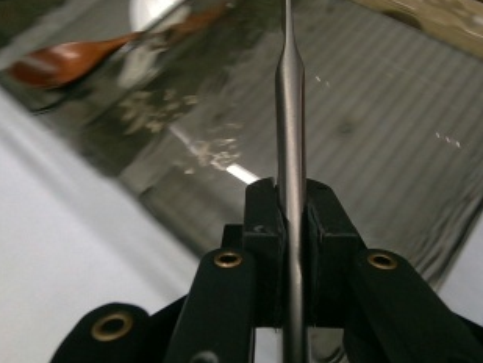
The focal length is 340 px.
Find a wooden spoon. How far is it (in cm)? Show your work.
Pixel: (52, 66)
Edges: (72, 42), (81, 76)
Apparent span = sqrt((81 - 72)^2 + (76 - 42)^2) = 35 px
Real span: about 2.5 cm
Depth = focal length * real span / apparent span = 340 * 2.5 / 35 = 24.3 cm
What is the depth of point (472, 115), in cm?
23.1
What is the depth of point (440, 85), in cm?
24.2
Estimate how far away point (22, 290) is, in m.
0.201
